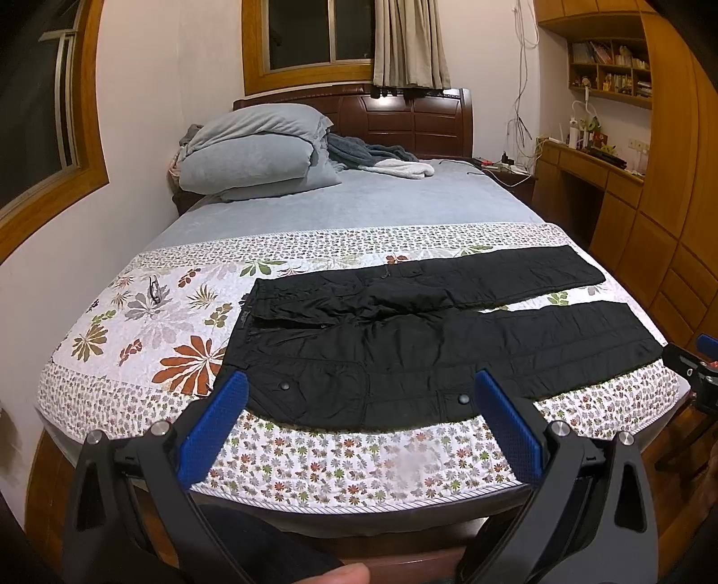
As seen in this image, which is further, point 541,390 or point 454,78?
point 454,78

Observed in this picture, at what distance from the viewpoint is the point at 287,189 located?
1246 mm

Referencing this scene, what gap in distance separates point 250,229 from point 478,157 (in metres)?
1.89

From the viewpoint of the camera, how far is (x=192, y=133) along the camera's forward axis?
164.8 centimetres

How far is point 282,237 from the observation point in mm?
893

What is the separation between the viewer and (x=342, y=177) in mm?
1416

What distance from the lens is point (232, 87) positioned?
5.105 ft

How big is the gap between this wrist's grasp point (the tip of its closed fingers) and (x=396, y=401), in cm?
28.3

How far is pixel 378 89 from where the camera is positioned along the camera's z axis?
1630 mm

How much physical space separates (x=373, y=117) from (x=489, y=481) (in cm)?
213.4

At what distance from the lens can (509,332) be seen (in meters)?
0.47

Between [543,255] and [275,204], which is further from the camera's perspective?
[275,204]

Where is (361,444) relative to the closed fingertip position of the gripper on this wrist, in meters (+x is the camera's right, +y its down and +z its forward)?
(0.000, 0.170, 0.216)

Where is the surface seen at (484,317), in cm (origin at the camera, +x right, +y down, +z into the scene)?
(24.5, 4.1, 50.9)

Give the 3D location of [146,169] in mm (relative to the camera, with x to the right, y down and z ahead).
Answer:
(-1477, -875, 1316)

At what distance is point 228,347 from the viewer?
0.48 m

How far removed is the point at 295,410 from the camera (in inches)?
14.80

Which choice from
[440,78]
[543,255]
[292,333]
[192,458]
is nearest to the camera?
[192,458]

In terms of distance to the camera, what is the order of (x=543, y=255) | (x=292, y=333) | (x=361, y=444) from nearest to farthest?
(x=361, y=444) → (x=292, y=333) → (x=543, y=255)

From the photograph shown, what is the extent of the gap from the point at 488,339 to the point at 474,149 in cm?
202.0

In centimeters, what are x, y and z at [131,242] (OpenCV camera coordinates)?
(-145.6, -34.7, 128.1)

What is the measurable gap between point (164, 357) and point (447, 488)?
55.7 cm

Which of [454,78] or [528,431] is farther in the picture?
[454,78]

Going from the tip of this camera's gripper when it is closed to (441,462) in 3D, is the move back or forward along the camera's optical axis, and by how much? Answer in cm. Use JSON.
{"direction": "forward", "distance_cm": 18.6}

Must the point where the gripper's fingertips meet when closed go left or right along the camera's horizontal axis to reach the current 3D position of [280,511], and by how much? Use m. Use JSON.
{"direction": "left", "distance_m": 0.107}

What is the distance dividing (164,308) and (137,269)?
1.189 feet

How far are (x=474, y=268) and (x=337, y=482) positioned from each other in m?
0.56
